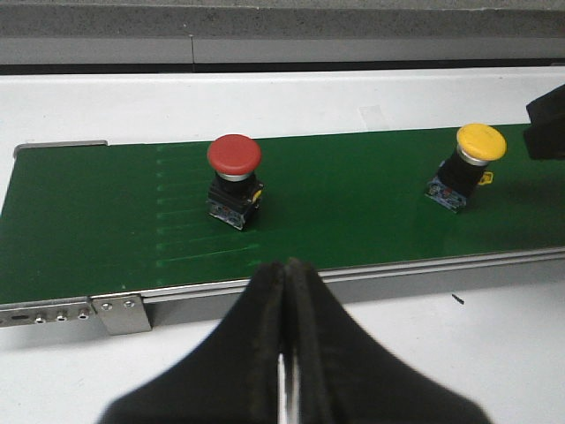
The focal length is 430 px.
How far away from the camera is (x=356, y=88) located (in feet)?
1.941

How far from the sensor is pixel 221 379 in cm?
6.3

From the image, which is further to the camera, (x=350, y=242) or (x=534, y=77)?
(x=534, y=77)

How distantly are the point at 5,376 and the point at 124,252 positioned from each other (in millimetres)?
134

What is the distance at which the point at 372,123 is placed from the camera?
1.815 feet

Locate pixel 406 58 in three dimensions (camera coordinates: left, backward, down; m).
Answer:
(-0.175, -0.621, -0.192)

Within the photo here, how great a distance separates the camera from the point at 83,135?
49.4 centimetres

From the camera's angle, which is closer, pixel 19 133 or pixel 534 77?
pixel 19 133

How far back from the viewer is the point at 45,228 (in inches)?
13.44

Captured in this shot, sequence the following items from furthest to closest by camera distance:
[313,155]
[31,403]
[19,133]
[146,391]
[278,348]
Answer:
[19,133] → [313,155] → [31,403] → [278,348] → [146,391]

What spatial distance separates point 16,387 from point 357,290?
0.290 meters

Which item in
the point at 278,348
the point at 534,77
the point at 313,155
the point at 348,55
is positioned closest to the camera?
the point at 278,348

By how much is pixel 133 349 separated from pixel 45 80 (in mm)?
363

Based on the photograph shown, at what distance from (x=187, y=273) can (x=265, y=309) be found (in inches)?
10.01

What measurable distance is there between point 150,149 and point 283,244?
0.155m

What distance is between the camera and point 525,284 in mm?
432

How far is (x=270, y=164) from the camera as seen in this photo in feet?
1.327

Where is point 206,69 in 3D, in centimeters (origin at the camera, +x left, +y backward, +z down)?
(10.3, -58.4, -16.7)

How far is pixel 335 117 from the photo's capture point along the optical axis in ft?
1.820

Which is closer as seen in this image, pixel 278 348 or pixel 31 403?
pixel 278 348

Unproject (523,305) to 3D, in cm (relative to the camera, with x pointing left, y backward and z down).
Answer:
(-22.8, -41.8, 10.5)

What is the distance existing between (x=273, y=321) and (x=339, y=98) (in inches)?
20.44

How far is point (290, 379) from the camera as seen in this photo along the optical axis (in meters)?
0.116
